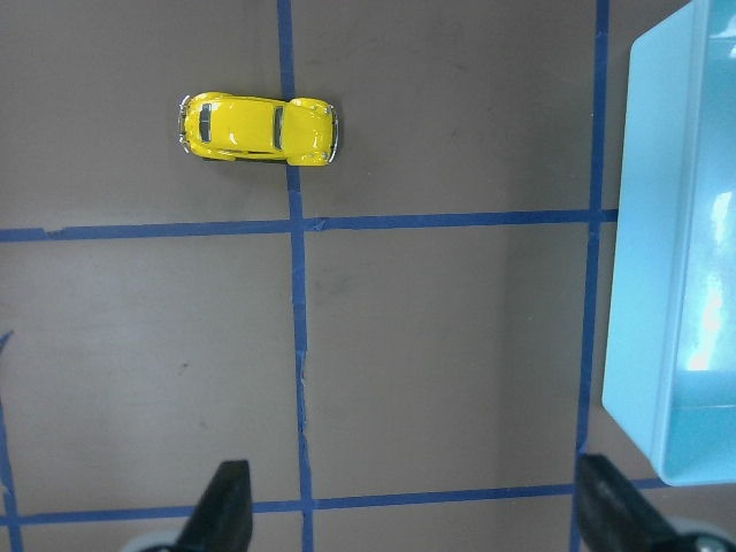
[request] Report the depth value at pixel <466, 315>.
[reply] around 43.7cm
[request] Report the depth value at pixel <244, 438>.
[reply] around 44.5cm
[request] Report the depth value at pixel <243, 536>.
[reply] around 13.6cm
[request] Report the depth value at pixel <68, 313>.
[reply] around 41.7cm
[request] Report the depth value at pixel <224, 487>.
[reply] around 12.8cm
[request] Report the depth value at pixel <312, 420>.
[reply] around 44.6cm
